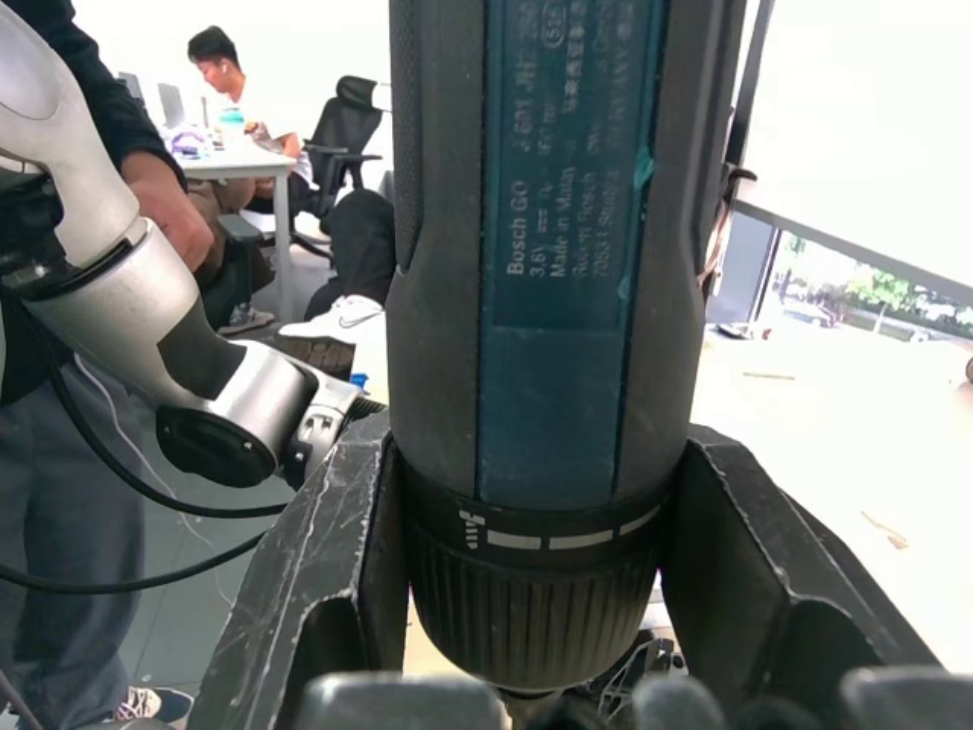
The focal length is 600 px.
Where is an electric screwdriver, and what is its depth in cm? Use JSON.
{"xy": [558, 160], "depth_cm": 5.7}
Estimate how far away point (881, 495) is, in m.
0.444
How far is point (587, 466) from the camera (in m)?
0.066
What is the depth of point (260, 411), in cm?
29.3
